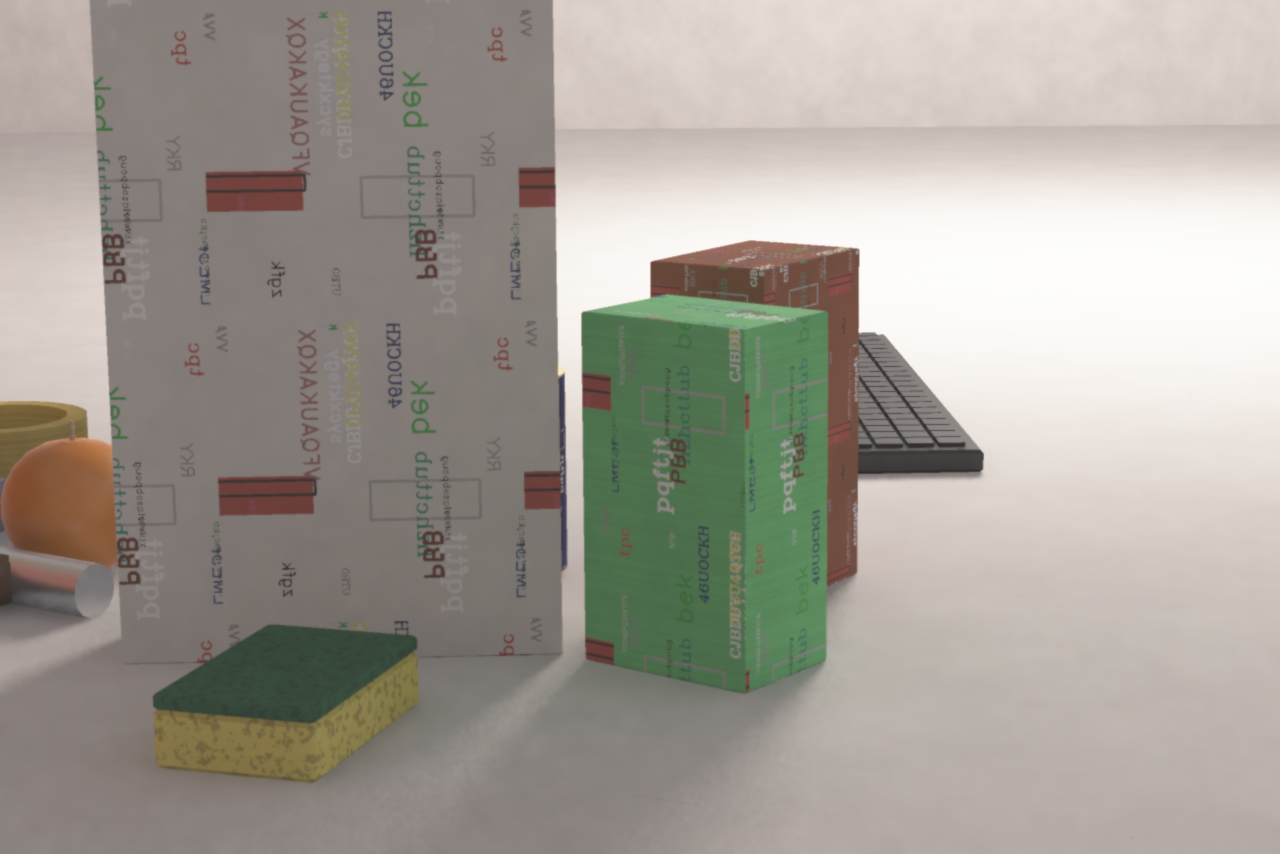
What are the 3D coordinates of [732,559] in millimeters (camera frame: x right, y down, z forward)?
(40, 57, 1117)

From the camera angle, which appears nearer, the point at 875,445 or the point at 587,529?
the point at 587,529

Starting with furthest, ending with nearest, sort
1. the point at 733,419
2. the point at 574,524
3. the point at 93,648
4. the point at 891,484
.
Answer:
the point at 891,484 > the point at 574,524 > the point at 93,648 > the point at 733,419

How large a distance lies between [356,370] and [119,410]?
0.351ft

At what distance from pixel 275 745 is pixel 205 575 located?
0.572 feet

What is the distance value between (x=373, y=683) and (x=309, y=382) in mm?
159

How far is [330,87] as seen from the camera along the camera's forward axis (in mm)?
1131

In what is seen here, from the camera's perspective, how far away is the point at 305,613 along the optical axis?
1.177 metres

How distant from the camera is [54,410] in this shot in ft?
5.041

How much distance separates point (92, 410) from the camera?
177.9cm

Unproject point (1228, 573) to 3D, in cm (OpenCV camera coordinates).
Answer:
(30.0, 7.5, 132.1)

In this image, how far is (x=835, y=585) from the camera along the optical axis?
130.4 cm

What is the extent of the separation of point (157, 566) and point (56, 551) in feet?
0.521

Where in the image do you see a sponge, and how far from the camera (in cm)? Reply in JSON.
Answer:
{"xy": [286, 702], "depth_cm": 101.7}

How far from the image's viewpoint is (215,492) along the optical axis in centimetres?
116.4

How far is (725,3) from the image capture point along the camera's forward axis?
3.960 m

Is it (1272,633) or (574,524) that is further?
(574,524)

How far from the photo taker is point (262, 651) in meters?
1.087
